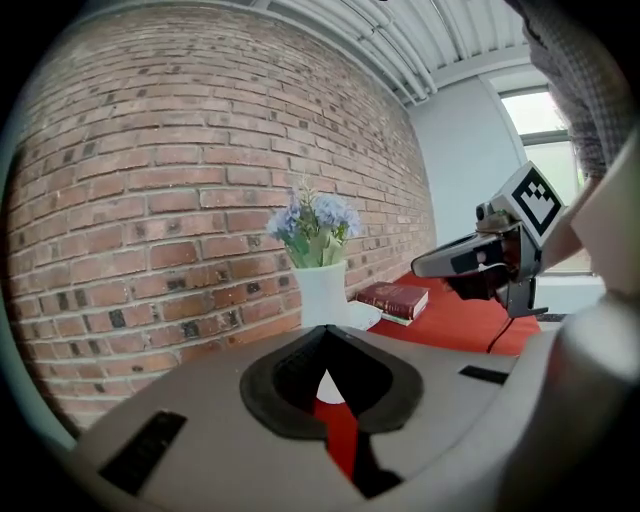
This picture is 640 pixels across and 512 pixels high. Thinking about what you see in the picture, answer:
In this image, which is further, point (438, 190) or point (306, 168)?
point (438, 190)

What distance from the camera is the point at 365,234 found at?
0.631 metres

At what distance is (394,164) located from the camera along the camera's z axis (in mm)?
857

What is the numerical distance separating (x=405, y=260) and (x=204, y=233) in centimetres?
100.4

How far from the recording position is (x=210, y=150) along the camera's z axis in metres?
0.278

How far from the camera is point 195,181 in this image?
266mm

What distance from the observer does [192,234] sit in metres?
0.271

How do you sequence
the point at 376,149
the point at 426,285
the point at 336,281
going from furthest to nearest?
1. the point at 376,149
2. the point at 426,285
3. the point at 336,281

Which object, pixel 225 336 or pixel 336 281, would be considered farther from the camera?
pixel 225 336

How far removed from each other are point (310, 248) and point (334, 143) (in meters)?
0.563

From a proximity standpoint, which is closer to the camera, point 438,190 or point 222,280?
point 222,280

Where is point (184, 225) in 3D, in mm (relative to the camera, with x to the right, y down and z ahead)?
(-299, -63, 259)

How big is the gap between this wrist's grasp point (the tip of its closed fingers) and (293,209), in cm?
13.5

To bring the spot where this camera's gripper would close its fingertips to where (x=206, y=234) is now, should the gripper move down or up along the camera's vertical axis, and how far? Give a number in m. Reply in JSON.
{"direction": "up", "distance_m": 0.098}

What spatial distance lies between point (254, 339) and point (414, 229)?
45.78 inches

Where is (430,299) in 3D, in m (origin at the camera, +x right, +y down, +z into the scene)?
(0.418, 0.174, 0.500)

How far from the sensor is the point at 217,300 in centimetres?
30.2

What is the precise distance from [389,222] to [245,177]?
0.703m

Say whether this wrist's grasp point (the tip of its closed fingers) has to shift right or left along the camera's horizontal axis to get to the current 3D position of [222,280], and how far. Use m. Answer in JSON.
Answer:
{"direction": "left", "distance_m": 0.239}

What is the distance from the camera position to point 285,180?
40.8 centimetres

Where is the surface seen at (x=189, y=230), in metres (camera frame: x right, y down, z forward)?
(-0.290, -0.052, 0.266)

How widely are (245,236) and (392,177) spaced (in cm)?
89.2

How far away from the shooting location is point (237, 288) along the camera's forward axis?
0.331 meters

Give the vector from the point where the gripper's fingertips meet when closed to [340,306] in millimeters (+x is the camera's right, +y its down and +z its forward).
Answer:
(17, 19, 93)

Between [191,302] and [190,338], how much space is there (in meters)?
0.088

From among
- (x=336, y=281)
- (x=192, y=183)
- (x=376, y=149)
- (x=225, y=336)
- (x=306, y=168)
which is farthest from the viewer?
(x=376, y=149)

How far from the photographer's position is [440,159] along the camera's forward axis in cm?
127.3
